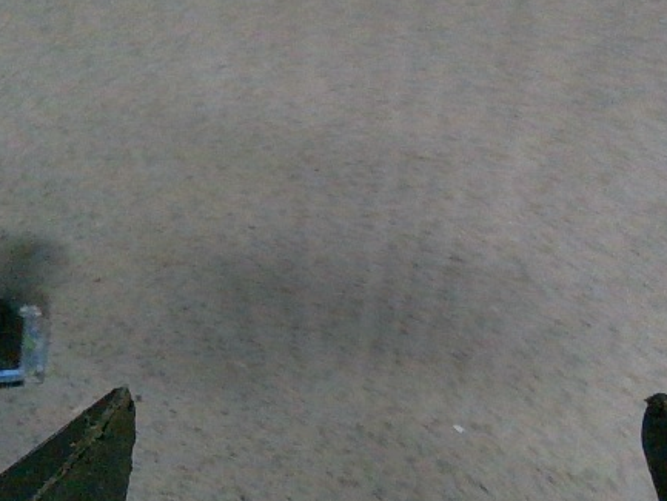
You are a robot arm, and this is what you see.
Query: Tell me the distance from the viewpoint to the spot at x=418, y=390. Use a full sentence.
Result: Looking through the camera, the spot at x=418, y=390 is about 28.4cm away.
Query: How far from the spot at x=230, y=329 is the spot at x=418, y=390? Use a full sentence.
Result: Taking depth into account, the spot at x=418, y=390 and the spot at x=230, y=329 are 9.5cm apart.
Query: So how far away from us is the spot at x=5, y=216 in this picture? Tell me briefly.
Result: The spot at x=5, y=216 lies at roughly 33.1cm from the camera.
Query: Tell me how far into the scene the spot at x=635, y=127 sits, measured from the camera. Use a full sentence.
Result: The image puts the spot at x=635, y=127 at a depth of 36.4cm.
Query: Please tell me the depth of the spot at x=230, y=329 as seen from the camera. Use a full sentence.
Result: The distance between the lens and the spot at x=230, y=329 is 29.9cm.
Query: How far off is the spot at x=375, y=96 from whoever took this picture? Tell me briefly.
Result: The spot at x=375, y=96 sits 37.5cm from the camera.
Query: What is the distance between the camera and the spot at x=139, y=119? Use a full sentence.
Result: The estimated depth of the spot at x=139, y=119 from the camera is 36.5cm.
